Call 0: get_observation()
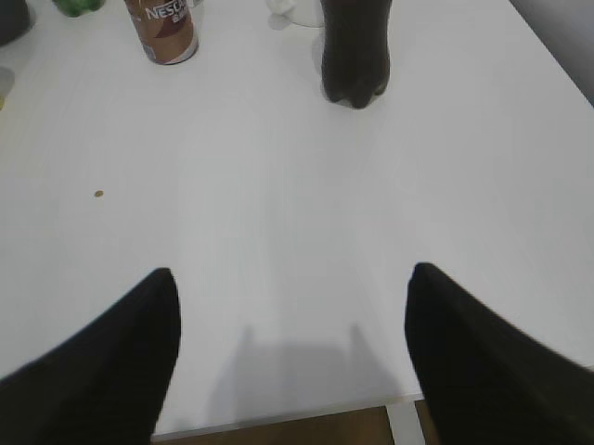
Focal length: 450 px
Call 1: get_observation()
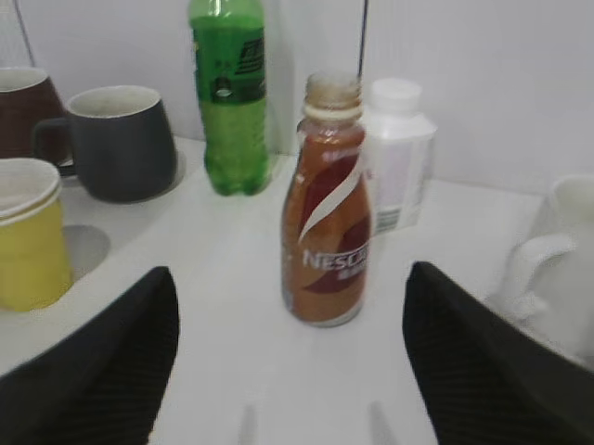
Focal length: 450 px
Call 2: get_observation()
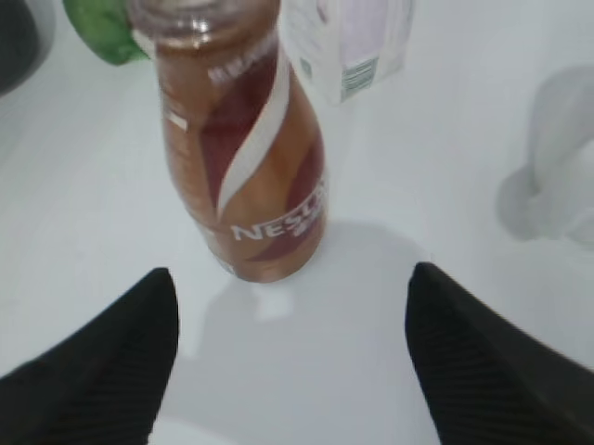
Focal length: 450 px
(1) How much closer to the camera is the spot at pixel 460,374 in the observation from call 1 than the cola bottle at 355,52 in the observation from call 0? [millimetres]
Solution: 244 millimetres
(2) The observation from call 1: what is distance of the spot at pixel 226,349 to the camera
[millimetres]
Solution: 300 millimetres
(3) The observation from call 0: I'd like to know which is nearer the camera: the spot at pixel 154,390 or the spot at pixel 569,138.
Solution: The spot at pixel 154,390
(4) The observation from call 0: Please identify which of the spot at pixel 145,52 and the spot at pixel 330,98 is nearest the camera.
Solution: The spot at pixel 330,98
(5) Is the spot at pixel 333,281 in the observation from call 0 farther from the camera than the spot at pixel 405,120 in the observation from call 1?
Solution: No
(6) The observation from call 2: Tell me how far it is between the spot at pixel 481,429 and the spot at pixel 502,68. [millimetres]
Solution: 260 millimetres
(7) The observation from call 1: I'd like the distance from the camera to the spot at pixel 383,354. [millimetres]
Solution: 288 millimetres
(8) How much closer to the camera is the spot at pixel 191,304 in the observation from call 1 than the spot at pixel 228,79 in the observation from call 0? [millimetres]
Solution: 82 millimetres
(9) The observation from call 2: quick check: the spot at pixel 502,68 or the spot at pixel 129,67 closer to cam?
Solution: The spot at pixel 502,68
